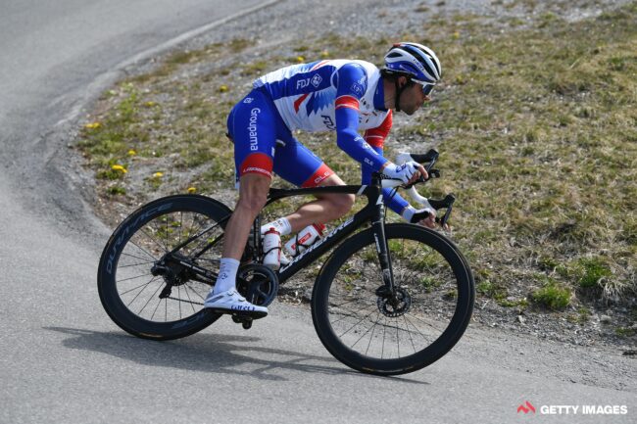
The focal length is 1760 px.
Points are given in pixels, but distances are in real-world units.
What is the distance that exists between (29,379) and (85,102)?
1475 centimetres

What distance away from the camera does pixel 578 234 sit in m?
14.7

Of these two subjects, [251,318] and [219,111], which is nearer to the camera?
[251,318]

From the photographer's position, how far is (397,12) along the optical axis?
96.8ft

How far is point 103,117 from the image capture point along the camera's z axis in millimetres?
22953

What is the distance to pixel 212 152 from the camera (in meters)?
19.4

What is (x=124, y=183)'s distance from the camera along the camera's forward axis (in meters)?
18.7

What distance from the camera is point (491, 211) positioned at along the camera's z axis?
15.8 meters

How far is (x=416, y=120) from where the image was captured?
2030 centimetres

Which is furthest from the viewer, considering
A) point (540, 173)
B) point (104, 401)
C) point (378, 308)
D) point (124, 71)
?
point (124, 71)

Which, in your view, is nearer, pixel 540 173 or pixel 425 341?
pixel 425 341

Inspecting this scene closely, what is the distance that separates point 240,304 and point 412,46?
2011 millimetres

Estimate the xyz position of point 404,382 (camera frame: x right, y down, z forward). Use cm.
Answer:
(52, 103, 1061)

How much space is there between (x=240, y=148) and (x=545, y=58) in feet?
37.9

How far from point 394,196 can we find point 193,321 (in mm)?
1548

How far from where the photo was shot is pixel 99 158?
65.6 ft

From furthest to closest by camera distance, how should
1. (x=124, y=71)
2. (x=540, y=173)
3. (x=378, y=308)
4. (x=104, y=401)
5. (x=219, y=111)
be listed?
(x=124, y=71), (x=219, y=111), (x=540, y=173), (x=378, y=308), (x=104, y=401)

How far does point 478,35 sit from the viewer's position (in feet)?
82.7

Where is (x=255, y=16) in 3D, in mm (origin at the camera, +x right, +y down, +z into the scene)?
(-1142, -3541, 31859)

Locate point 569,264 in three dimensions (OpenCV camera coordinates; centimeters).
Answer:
(200, 42, 1402)

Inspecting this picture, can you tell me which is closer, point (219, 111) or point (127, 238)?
point (127, 238)

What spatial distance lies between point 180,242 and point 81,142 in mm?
9446

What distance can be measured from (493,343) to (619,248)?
7.04ft
